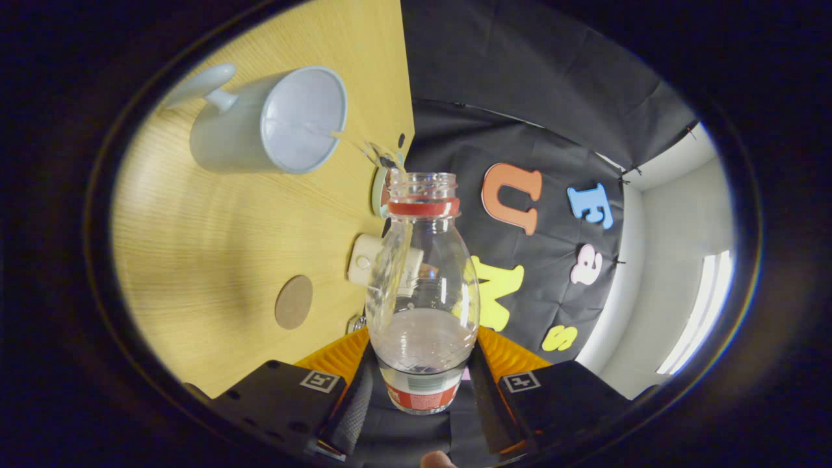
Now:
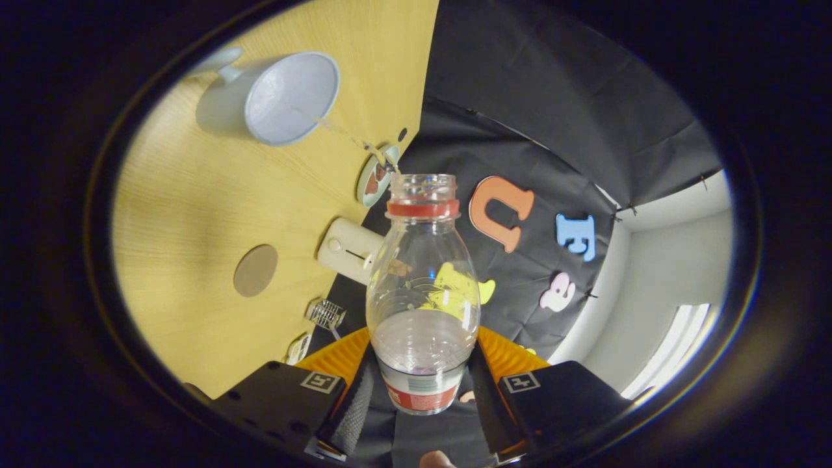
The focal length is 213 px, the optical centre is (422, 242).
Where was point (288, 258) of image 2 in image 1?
[322, 284]
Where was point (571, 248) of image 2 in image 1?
[588, 219]
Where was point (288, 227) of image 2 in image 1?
[317, 253]
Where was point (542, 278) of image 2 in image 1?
[568, 254]
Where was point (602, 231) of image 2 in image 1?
[614, 196]
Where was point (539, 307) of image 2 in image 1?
[571, 283]
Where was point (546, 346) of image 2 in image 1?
[586, 321]
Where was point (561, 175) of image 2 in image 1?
[562, 150]
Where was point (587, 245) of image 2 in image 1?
[603, 212]
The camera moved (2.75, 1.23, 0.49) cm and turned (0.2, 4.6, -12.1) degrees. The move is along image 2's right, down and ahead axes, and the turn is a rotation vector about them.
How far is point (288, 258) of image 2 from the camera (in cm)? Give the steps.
In image 1: (322, 284)
Lens distortion: too large to triangulate
Estimated depth ~ 41.9 cm
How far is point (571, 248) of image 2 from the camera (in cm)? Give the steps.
In image 1: (588, 219)
Lens distortion: too large to triangulate
Estimated depth ~ 96.0 cm
